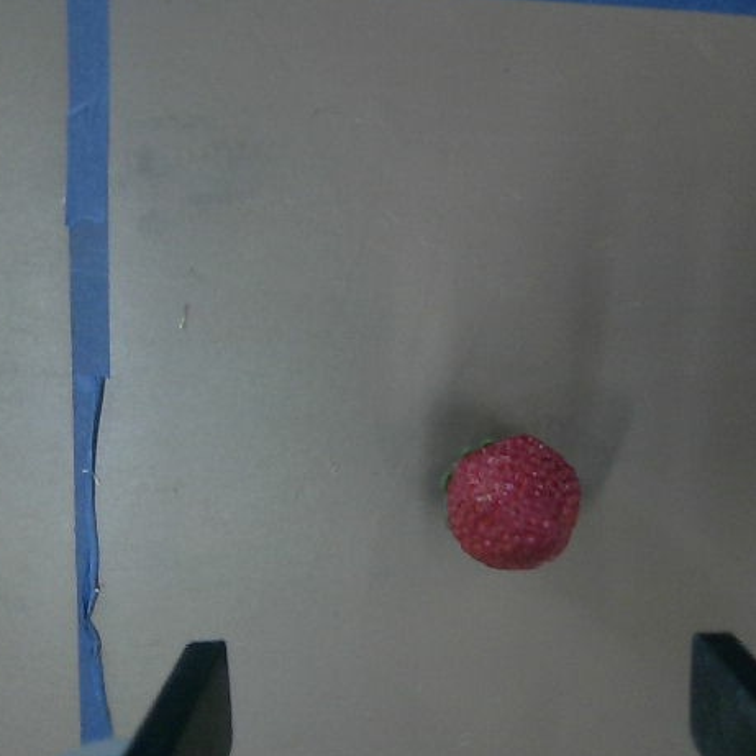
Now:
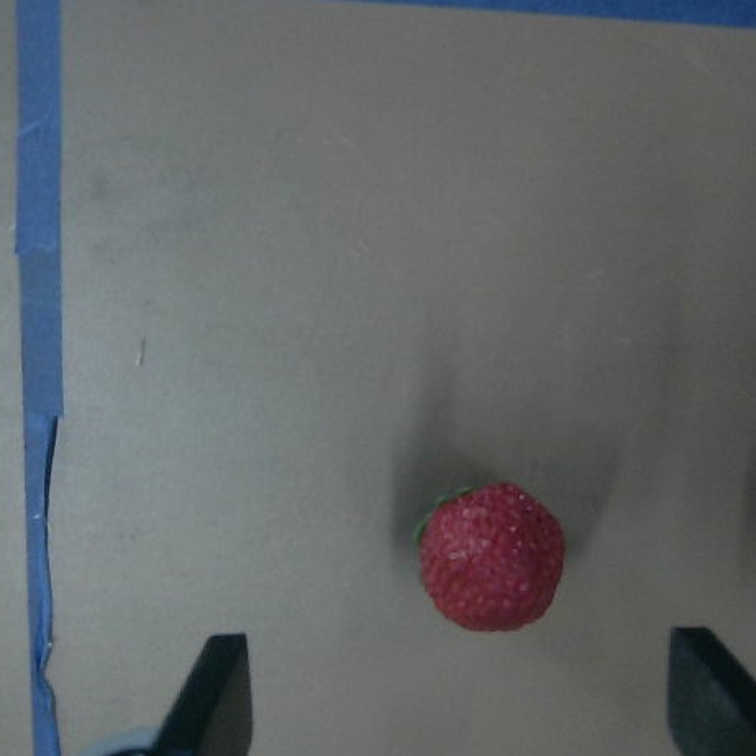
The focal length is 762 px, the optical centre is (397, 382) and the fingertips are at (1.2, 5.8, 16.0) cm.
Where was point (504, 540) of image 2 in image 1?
[527, 483]
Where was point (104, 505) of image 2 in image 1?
[148, 461]
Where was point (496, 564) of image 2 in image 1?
[520, 505]
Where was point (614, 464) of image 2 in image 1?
[625, 419]
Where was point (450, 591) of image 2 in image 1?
[476, 531]
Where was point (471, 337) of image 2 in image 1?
[493, 301]
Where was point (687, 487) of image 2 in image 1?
[694, 440]
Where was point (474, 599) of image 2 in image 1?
[500, 536]
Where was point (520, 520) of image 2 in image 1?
[541, 467]
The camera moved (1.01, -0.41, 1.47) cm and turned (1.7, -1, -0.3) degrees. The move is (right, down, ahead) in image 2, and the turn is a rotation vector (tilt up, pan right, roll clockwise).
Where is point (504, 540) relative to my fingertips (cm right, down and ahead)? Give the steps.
In image 1: (527, 483)
Lens distortion: small
With the camera's turn undone = (527, 483) rotated by (-1.7, 1, 0.3) degrees = (541, 507)
Shift in x = 541 - 504 = 37 px
Pixels from centre = 541 - 397 = 144 px
Depth = (focal length · move right - pixels from centre · move ahead) / shift = (762 · 1.01 - 144 · 1.47) / 37 = (769.62 - 211.68) / 37 = 557.94 / 37 = 15.1 cm
Right of the camera = (x - centre x) · depth / focal length = (504 - 397) · 15.1 / 762 = 2.1 cm
Down from the camera = (y - centre y) · depth / focal length = (540 - 382) · 15.1 / 762 = 3.1 cm
Offset = (right, down, depth) - fingertips = (2.1, 3.1, 15.1) - (1.2, 5.8, 16.0) = (0.9, -2.7, -0.9) cm
Between the fingers? no
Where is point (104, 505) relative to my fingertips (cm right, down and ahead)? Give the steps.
In image 1: (148, 461)
Lens distortion: small
With the camera's turn undone = (148, 461) rotated by (-1.7, 1, 0.3) degrees = (161, 482)
Shift in x = 161 - 104 = 57 px
Pixels from centre = 161 - 397 = -236 px
Depth = (focal length · move right - pixels from centre · move ahead) / shift = (762 · 1.01 - (-236) · 1.47) / 57 = (769.62 - (-346.92)) / 57 = 1116.54 / 57 = 19.6 cm
Right of the camera = (x - centre x) · depth / focal length = (104 - 397) · 19.6 / 762 = -7.5 cm
Down from the camera = (y - centre y) · depth / focal length = (505 - 382) · 19.6 / 762 = 3.2 cm
Offset = (right, down, depth) - fingertips = (-7.5, 3.2, 19.6) - (1.2, 5.8, 16.0) = (-8.7, -2.6, 3.6) cm
Between the fingers? no
